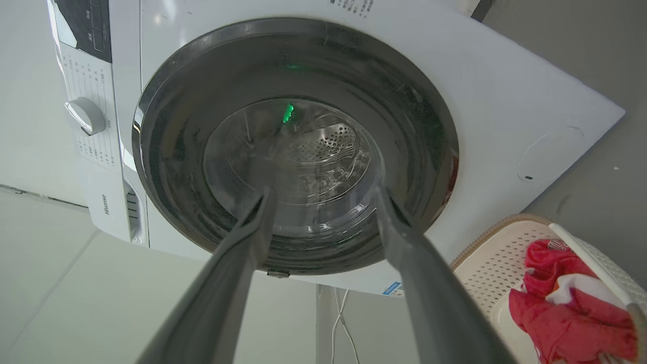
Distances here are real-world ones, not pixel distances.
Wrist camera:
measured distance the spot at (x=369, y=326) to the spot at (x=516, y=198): 72.6 cm
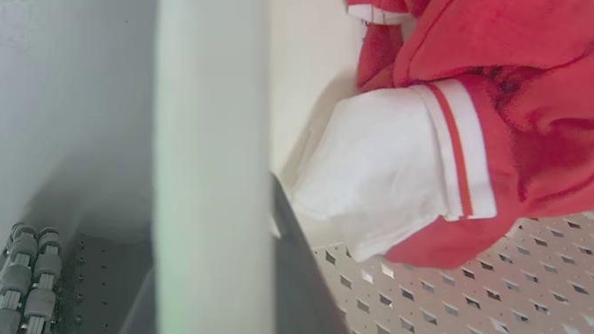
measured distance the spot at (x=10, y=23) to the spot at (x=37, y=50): 2.9 cm
